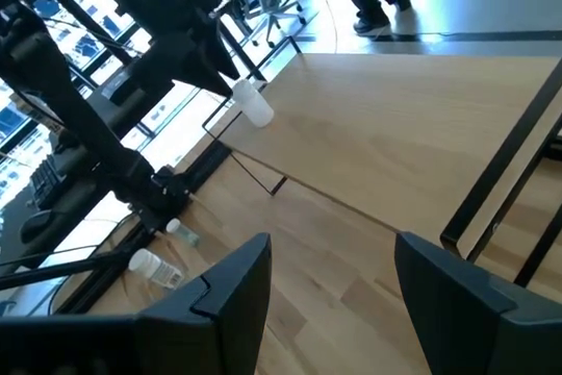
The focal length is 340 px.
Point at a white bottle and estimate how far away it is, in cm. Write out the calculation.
Pixel: (256, 109)
Opposite edges: (236, 84), (267, 123)
Span in pixels = sqrt((267 - 236)^2 + (123 - 84)^2) = 50 px
Real span ≈ 6.5 cm
Distance = focal length * real span / span in pixels = 340 * 6.5 / 50 = 44.2 cm
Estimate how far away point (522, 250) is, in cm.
34.5
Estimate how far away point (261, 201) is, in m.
0.62
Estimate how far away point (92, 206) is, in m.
0.96
